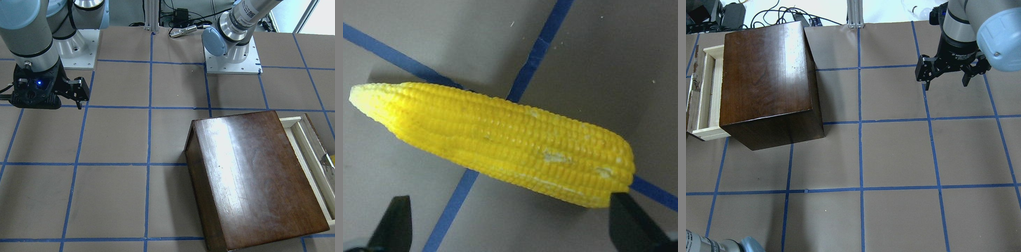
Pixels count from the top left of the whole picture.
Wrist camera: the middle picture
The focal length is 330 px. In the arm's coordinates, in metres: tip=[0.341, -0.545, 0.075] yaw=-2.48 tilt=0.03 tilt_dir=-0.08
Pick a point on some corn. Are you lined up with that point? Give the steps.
Corn: at (494, 139)
Going straight down, the gripper lands at: (505, 175)
Offset right in the image ≈ -0.006 m
Offset up in the image ≈ 0.022 m
Image right, in the arm's axes = (cos(yaw), sin(yaw)) = (cos(-2.48), sin(-2.48)) = (-0.789, -0.614)
Image up, in the arm's axes = (-sin(yaw), cos(yaw)) = (0.614, -0.789)
Move = offset right × image right + offset up × image up = -0.006 × (-0.789, -0.614) + 0.022 × (0.614, -0.789) = (0.018, -0.014) m
New position = tip + move = (0.341, -0.545) + (0.018, -0.014) = (0.359, -0.559) m
Length of the move = √(0.018² + (-0.014)²) = 0.023 m
Lined up (within 0.02 m)? 0.023 ≥ 0.02, so no
